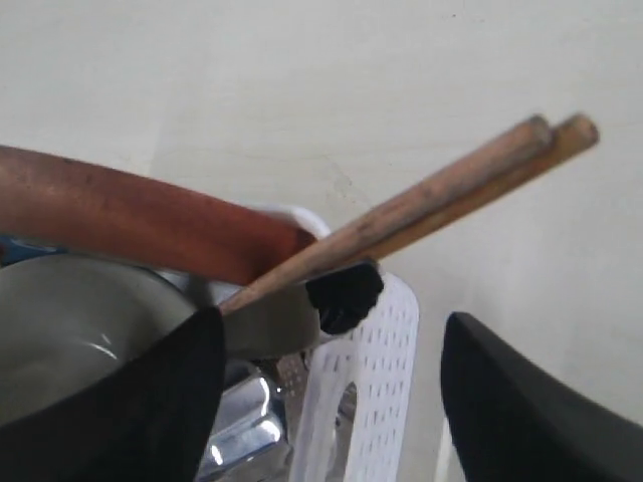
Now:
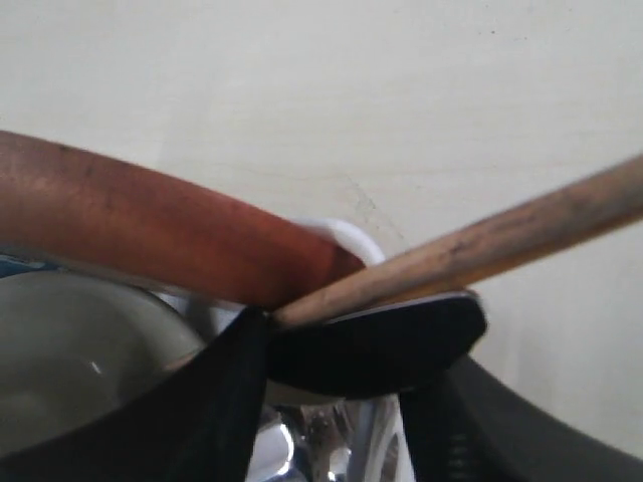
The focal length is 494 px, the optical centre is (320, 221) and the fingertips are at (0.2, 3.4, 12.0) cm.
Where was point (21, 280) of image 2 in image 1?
[37, 263]
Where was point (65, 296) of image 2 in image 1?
[78, 273]
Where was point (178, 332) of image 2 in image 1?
[177, 306]
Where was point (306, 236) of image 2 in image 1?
[271, 222]
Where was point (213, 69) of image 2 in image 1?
[204, 62]
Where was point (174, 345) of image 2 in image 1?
[173, 317]
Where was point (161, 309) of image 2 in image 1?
[162, 286]
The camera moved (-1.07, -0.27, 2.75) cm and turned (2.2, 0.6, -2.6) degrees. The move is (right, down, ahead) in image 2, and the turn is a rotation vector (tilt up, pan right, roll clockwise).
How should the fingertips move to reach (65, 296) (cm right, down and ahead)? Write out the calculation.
In image 1: (78, 273)
Lens distortion: small
Corrected for the turn = (78, 273) rotated by (-2.2, -0.6, 2.6) degrees = (68, 281)
Parallax in y = 281 - 296 = -15 px
Pixels from centre = 281 - 221 = 60 px
Depth = (focal length * move down - pixels from centre * move ahead) / parallax = (494 * (-0.27) - 60 * 2.75) / (-15) = (-133.38 - 165) / (-15) = -298.38 / (-15) = 19.9 cm
Right of the camera ~ -10.1 cm
Down from the camera ~ 3.0 cm
Offset = (right, down, depth) - fingertips = (-10.1, 3.0, 19.9) - (0.2, 3.4, 12.0) = (-10.3, -0.4, 7.9) cm
Between the fingers? no
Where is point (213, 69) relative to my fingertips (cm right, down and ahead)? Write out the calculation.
In image 1: (204, 62)
Lens distortion: small
Corrected for the turn = (204, 62) rotated by (-2.2, -0.6, 2.6) degrees = (207, 77)
Parallax in y = 77 - 69 = 8 px, too small to triangulate
Depth ~ 29.4 cm
Right of the camera = (x - centre x) * depth / focal length = (213 - 320) * 29.4 / 494 = -6.4 cm
Down from the camera = (y - centre y) * depth / focal length = (69 - 221) * 29.4 / 494 = -9.0 cm
Offset = (right, down, depth) - fingertips = (-6.4, -9.0, 29.4) - (0.2, 3.4, 12.0) = (-6.6, -12.4, 17.4) cm
Between the fingers? no
